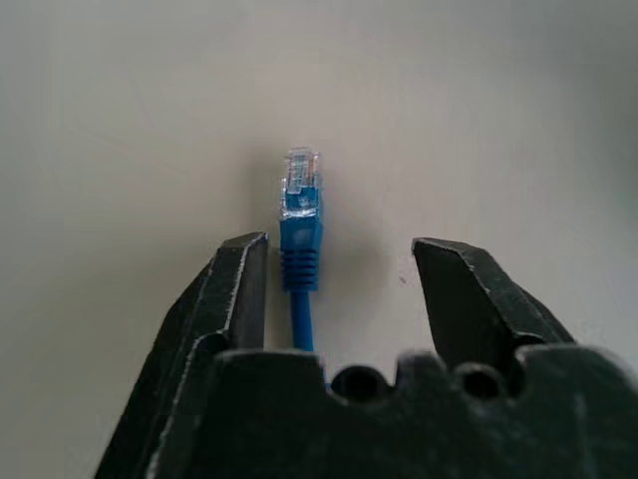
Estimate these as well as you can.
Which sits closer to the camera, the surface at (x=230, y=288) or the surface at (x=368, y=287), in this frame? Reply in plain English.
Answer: Looks like the surface at (x=230, y=288).
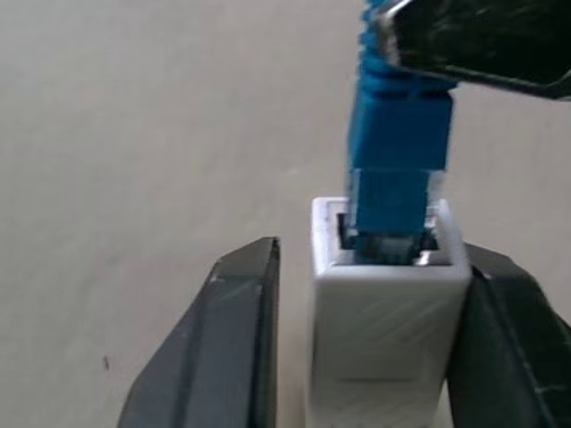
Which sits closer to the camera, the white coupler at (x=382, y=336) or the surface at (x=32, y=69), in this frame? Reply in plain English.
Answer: Looks like the white coupler at (x=382, y=336).
